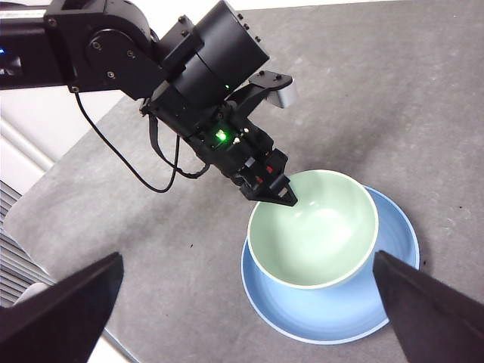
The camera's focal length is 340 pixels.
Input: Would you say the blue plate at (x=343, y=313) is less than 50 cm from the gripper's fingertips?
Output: Yep
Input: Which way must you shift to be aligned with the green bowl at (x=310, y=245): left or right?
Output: Right!
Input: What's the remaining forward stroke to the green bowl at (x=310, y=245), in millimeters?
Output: 234 mm forward.
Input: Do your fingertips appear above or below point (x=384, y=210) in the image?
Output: Below.
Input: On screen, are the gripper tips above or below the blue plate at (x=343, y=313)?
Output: Above.
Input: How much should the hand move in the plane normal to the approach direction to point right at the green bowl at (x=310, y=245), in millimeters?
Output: 71 mm right, 139 mm down.
